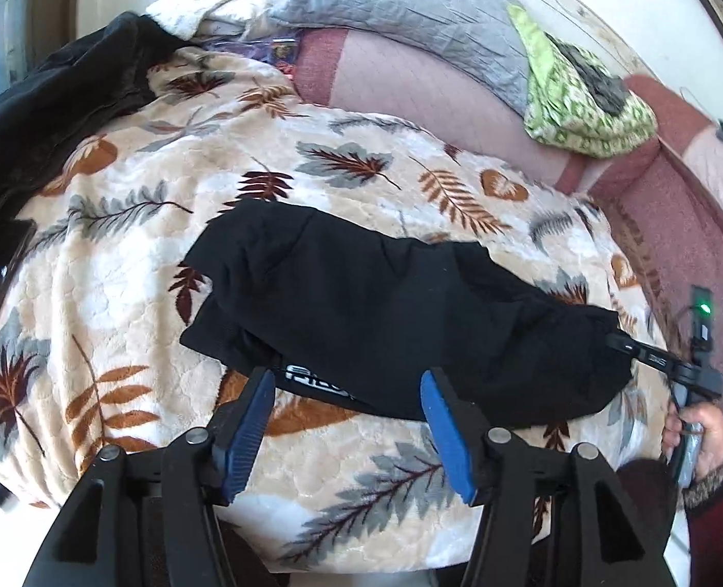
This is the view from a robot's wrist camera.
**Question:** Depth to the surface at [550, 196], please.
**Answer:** Around 24.8 in.

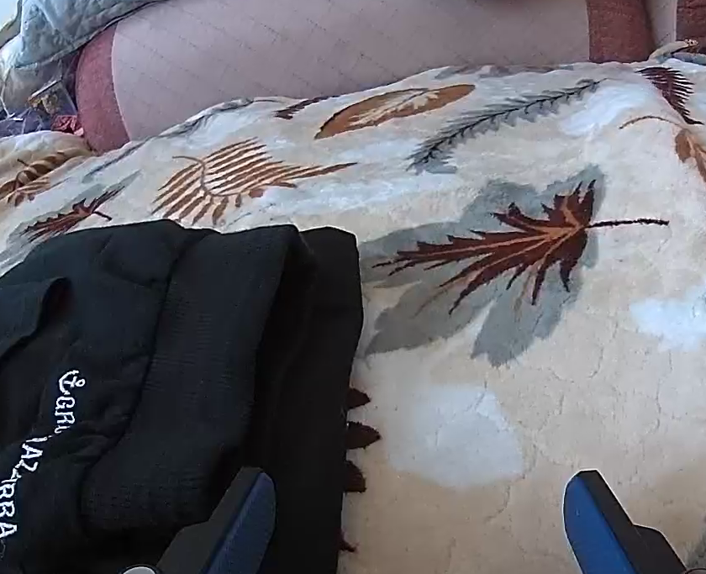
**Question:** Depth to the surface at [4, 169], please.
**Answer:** Around 23.8 in.

